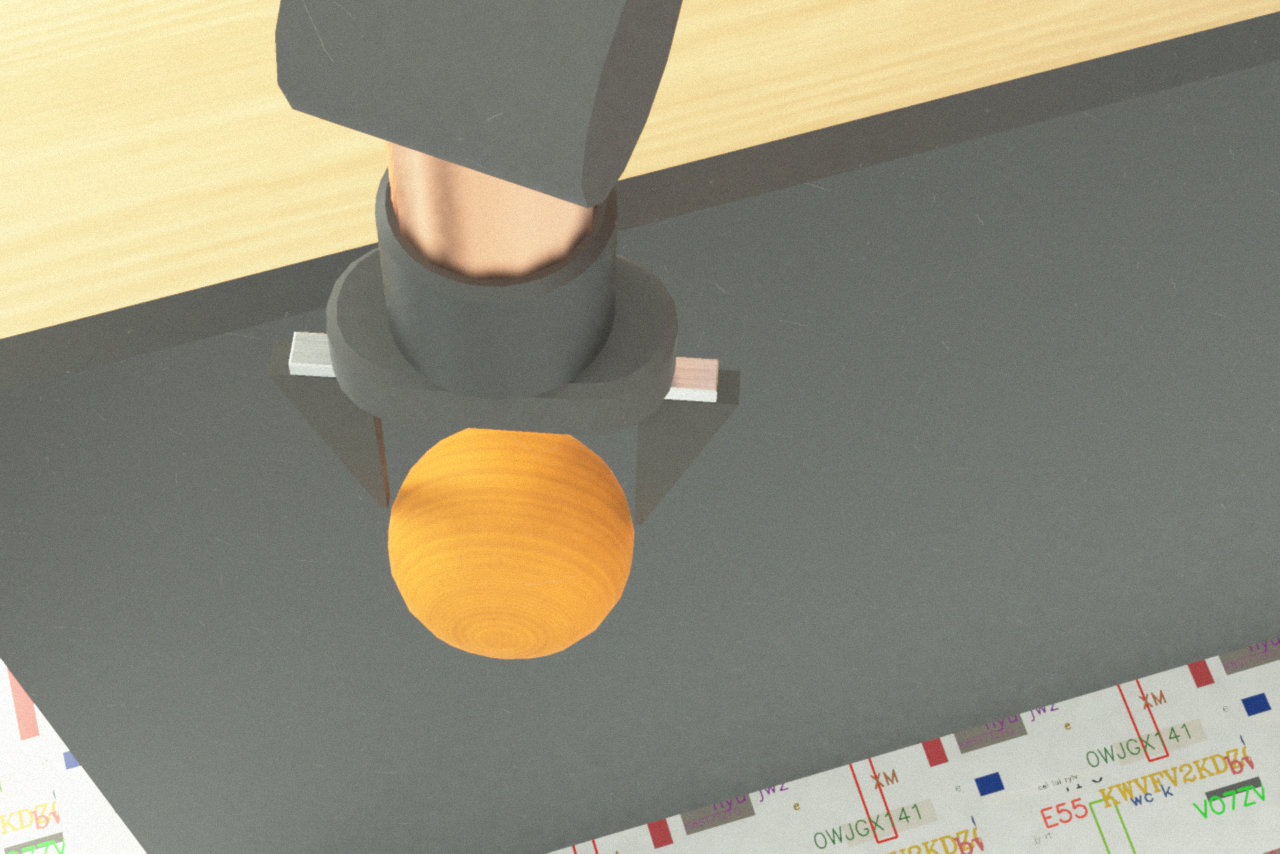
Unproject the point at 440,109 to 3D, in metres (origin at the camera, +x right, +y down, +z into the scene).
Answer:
(-0.047, -0.075, 0.530)

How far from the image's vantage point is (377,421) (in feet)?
2.321

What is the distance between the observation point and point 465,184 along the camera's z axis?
1.850 feet

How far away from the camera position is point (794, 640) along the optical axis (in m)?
1.259

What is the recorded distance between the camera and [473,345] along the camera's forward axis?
0.614 m

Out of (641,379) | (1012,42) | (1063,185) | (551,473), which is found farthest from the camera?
(1012,42)

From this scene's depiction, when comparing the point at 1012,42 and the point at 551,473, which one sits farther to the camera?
the point at 1012,42

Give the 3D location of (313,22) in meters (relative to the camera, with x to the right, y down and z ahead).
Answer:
(-0.076, -0.094, 0.527)

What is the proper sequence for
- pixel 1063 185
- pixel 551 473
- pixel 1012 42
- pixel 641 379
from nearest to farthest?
pixel 641 379 < pixel 551 473 < pixel 1063 185 < pixel 1012 42

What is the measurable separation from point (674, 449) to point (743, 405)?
25.7 cm

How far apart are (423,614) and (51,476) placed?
17.7 centimetres

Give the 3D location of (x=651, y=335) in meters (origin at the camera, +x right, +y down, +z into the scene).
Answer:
(0.003, -0.026, 0.652)

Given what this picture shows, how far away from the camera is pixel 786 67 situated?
39.66 inches

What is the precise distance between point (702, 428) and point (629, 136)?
0.144 meters

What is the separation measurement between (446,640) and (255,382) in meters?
0.131

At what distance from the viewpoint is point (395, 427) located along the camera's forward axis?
877 mm

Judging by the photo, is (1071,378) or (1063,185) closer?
(1063,185)

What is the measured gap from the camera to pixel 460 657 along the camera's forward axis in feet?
3.692

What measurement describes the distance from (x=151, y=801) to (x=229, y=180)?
1.213 feet

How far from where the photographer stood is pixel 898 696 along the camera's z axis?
55.96 inches

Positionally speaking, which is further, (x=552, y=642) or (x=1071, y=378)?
(x=1071, y=378)

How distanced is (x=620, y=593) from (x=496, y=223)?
0.672 ft

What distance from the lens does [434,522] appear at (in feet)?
2.368
